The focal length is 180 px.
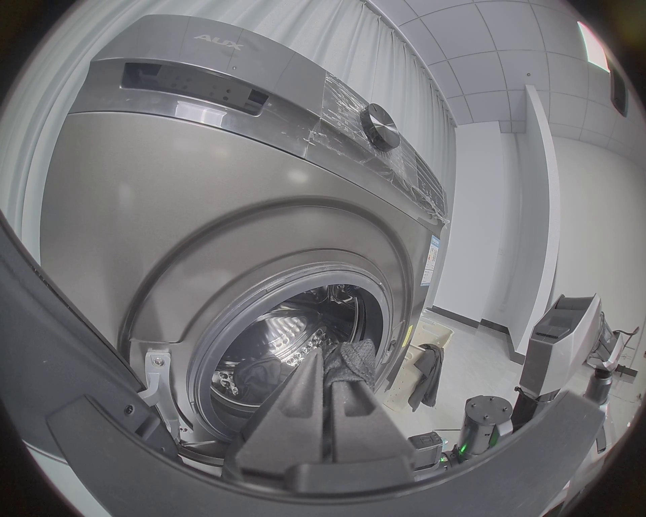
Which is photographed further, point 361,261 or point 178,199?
point 361,261

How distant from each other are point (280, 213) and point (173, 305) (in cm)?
11.7

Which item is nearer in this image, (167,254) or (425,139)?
(167,254)

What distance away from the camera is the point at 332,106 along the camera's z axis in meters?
0.133

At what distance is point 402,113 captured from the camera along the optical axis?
1.056 metres

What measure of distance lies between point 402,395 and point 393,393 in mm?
36

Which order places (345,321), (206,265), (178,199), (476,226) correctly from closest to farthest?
(178,199) → (206,265) → (345,321) → (476,226)

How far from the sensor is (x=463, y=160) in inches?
75.84

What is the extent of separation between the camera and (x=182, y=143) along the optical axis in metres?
0.083

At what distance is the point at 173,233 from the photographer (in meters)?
0.094

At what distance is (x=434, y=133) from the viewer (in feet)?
4.743

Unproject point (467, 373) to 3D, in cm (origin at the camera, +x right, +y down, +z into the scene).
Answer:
(97.8, 78.2, 83.3)

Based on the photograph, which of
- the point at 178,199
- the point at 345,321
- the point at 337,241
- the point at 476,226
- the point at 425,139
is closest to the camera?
the point at 178,199

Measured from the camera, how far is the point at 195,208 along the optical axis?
3.92 inches

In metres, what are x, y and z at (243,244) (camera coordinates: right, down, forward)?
(-0.065, -0.012, 0.136)

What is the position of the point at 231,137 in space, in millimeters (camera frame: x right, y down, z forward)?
(-65, -85, 100)

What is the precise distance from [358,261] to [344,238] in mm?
40

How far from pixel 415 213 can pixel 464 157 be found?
291.4cm

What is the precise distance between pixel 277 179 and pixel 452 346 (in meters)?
1.831

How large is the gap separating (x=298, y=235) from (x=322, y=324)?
1.602ft

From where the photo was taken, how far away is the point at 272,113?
0.109 metres

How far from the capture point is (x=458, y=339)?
1401mm

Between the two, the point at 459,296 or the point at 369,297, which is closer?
the point at 369,297
